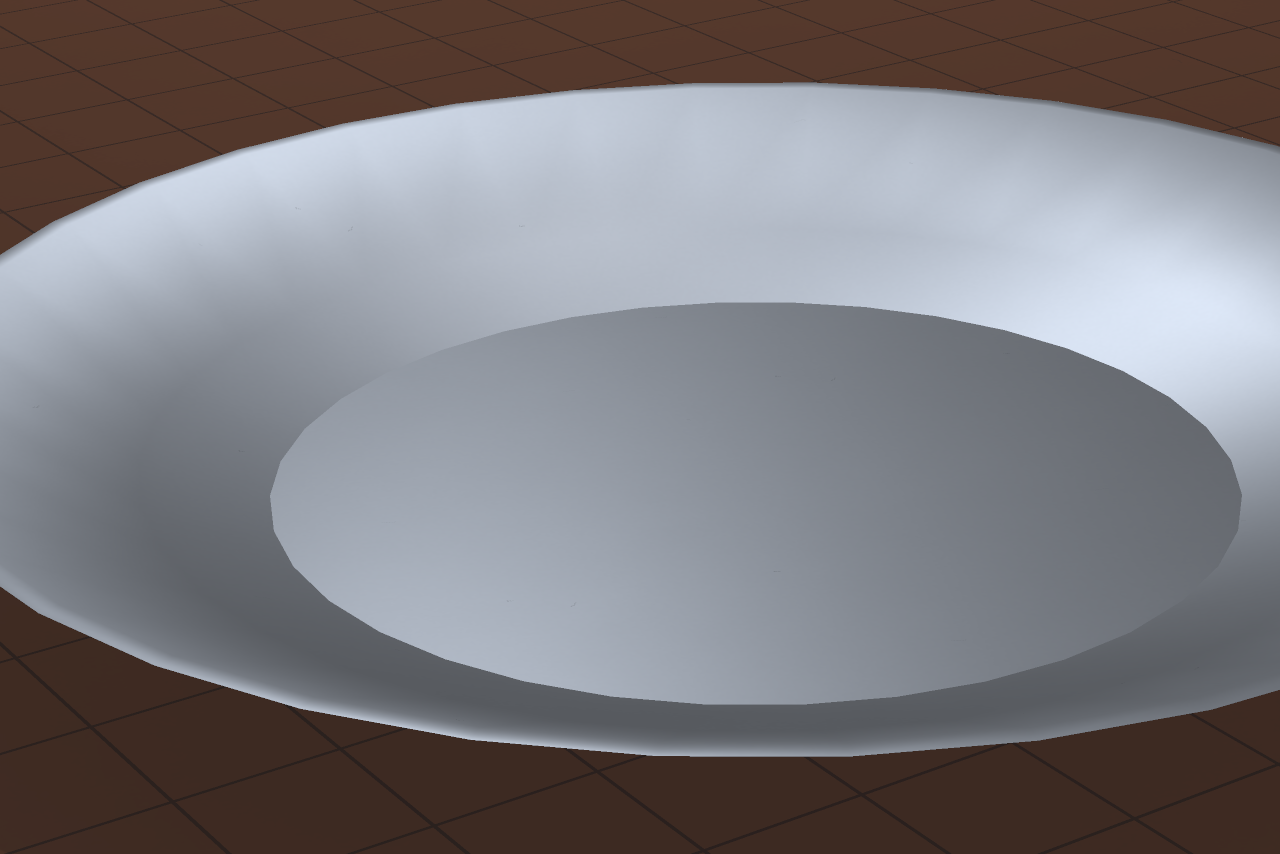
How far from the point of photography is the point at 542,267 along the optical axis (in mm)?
548

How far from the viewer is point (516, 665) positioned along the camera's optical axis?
0.43 meters

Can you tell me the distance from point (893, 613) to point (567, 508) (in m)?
0.05

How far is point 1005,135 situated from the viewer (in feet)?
1.85

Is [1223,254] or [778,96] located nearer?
[1223,254]

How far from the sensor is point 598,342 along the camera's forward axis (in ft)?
1.74

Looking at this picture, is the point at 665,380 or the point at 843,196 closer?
the point at 665,380

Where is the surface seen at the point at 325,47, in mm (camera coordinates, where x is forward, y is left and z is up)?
(687, 63, 76)

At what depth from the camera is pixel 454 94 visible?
658mm

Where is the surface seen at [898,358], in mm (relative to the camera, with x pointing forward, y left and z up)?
(522, -39, 10)

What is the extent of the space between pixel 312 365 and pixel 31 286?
0.04 meters

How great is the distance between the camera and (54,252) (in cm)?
51.4

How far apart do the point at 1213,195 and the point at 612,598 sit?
0.479ft

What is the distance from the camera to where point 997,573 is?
453mm

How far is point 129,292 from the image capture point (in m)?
0.51

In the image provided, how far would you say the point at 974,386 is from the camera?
1.677ft

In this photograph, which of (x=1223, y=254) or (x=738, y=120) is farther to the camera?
(x=738, y=120)

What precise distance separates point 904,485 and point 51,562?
12.3cm

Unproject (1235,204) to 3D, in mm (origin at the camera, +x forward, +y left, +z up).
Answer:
(539, -94, 35)

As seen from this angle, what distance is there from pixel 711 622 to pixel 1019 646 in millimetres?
40

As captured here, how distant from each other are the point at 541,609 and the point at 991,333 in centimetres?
11.5
